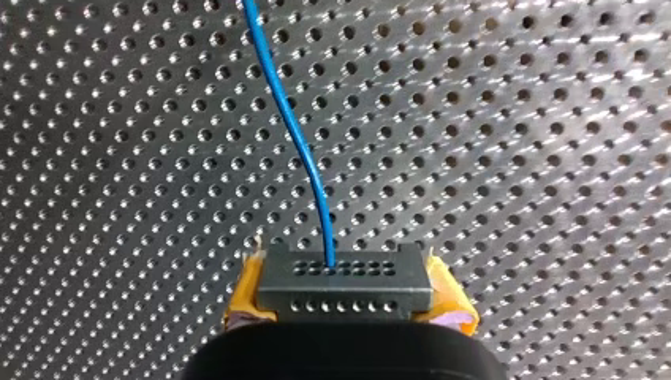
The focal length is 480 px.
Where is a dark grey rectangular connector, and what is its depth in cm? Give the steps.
Pixel: (375, 285)
Edge pixels: (260, 282), (429, 282)
Span in pixels = 429 − 260 = 169 px
True span ≈ 4.1 cm
Distance = focal length × true span / span in pixels = 480 × 4.1 / 169 = 11.6 cm
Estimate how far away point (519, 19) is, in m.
0.26
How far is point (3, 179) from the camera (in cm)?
35.6
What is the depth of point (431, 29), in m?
0.27
